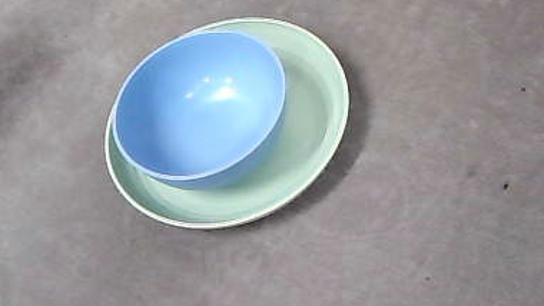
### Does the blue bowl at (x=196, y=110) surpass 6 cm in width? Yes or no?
yes

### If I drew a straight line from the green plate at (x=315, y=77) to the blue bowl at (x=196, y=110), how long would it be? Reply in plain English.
The straight-line distance between the green plate at (x=315, y=77) and the blue bowl at (x=196, y=110) is 10 cm.

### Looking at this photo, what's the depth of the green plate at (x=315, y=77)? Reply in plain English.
From the lens, the green plate at (x=315, y=77) is about 51 cm away.

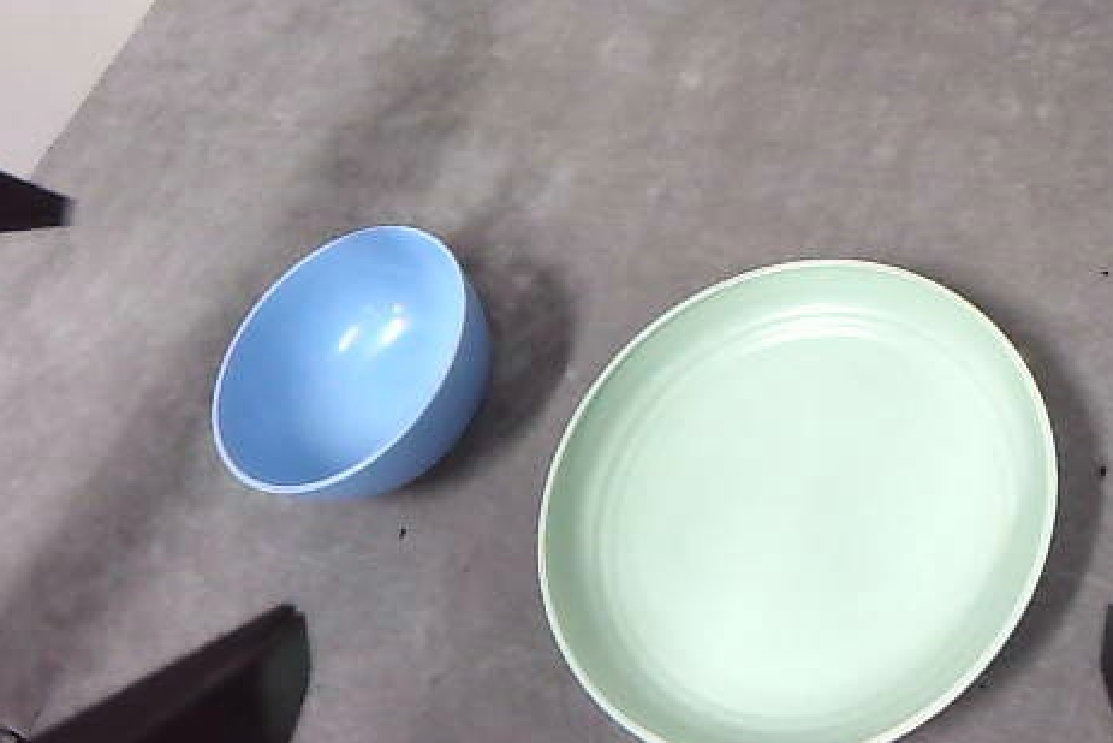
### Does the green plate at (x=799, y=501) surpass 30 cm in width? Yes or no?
no

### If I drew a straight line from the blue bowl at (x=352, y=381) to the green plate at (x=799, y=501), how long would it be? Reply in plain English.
The straight-line distance between the blue bowl at (x=352, y=381) and the green plate at (x=799, y=501) is 25 cm.

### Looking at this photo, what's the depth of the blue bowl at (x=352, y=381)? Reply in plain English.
From the lens, the blue bowl at (x=352, y=381) is about 53 cm away.

